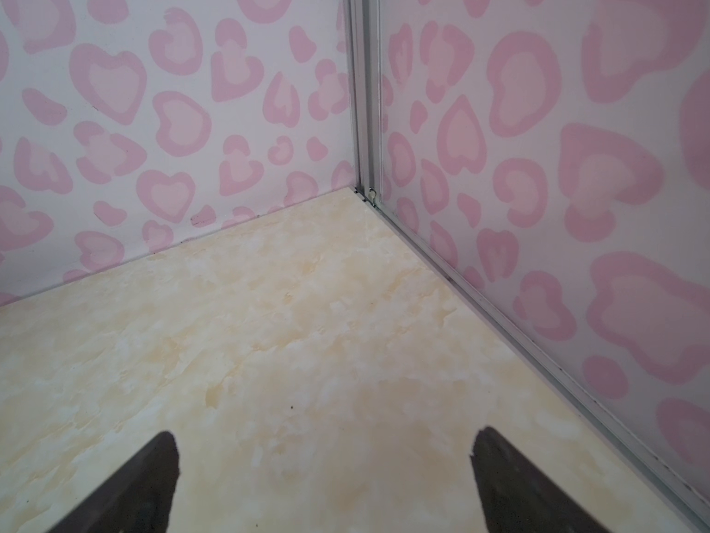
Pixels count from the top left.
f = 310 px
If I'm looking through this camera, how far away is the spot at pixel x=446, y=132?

Roughly 35 centimeters.

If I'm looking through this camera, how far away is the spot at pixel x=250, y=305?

Roughly 32 centimeters.

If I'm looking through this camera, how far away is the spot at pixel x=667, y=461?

Roughly 25 centimeters.

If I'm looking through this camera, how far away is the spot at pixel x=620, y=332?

Roughly 26 centimeters.

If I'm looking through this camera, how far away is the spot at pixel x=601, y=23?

Roughly 21 centimeters.

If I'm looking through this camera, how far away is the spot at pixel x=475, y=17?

Roughly 28 centimeters.

